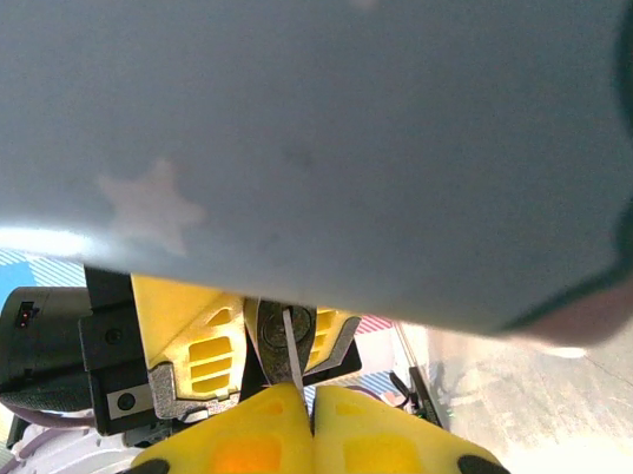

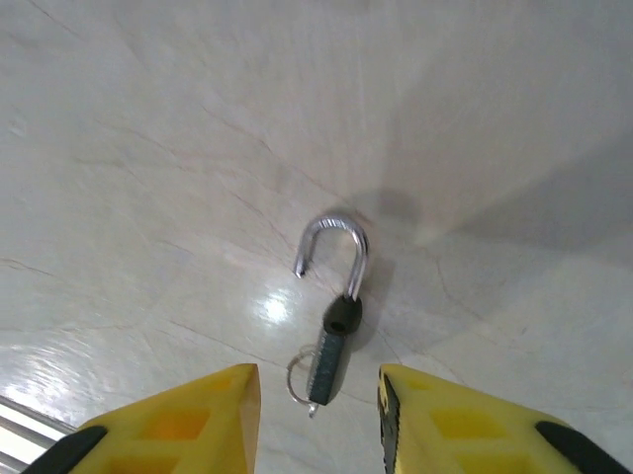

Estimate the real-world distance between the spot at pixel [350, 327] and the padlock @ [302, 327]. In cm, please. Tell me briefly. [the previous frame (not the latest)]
Close to 2.6 cm.
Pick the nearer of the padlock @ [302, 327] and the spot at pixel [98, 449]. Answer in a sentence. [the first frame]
The padlock @ [302, 327] is in front.
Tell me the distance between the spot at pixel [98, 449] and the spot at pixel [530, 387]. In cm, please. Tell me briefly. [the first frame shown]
Just about 29.6 cm.
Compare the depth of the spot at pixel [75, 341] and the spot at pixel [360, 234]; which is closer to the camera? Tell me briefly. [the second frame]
The spot at pixel [360, 234], it seems.
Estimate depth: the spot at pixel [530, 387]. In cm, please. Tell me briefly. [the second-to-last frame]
Maybe 21.3 cm.
